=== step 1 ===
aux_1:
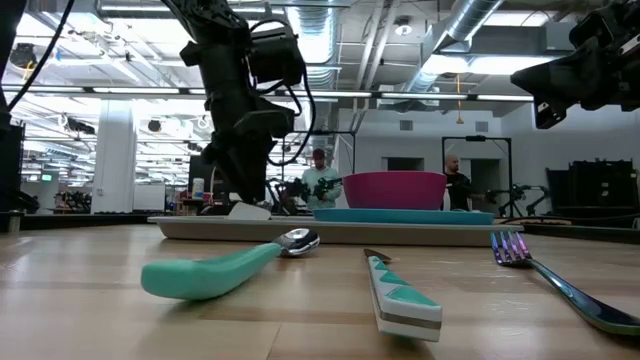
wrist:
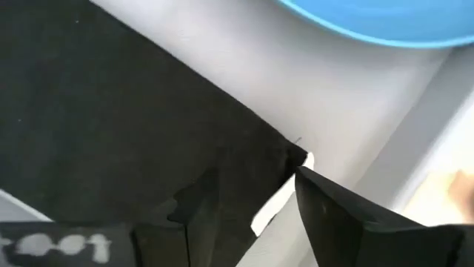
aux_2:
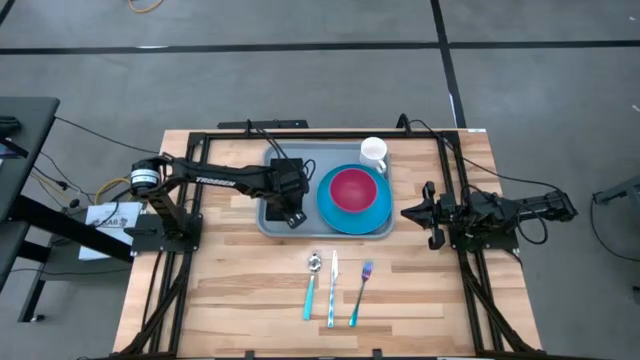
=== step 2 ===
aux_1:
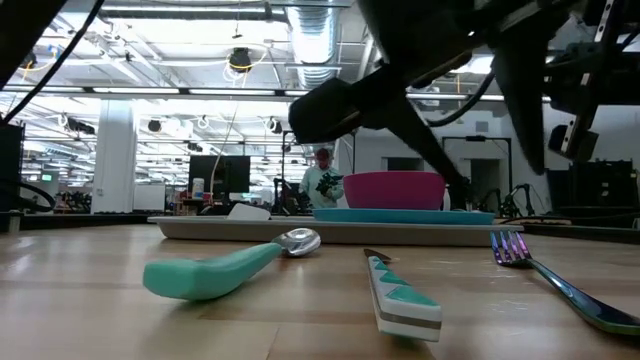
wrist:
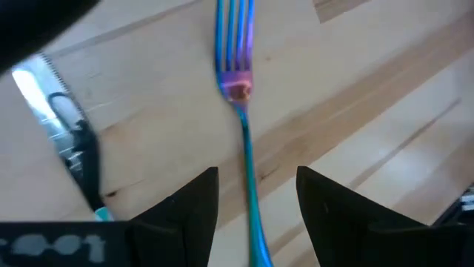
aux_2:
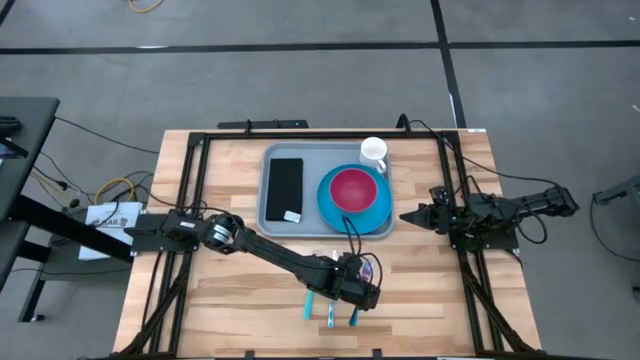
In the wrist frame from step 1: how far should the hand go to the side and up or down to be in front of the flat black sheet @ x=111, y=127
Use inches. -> left: 3.4in, up: 0.5in
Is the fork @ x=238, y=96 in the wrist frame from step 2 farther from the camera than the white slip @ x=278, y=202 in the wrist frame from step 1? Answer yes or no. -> yes
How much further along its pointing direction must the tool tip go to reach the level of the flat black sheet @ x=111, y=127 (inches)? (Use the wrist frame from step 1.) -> about 1.5in
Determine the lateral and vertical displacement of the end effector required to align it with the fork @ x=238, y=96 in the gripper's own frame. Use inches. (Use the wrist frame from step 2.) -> left: 0.4in, up: 1.0in
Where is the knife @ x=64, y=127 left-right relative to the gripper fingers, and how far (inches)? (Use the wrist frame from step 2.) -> left: 4.0in
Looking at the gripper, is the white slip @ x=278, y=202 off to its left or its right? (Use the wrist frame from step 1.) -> right
